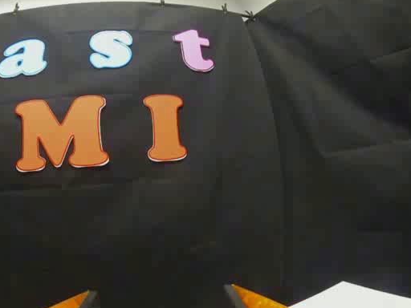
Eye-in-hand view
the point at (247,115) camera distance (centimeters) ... 122
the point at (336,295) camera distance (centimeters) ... 54
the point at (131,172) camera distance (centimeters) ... 97
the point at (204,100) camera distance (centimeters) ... 115
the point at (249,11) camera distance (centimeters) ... 152
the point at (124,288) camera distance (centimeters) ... 87
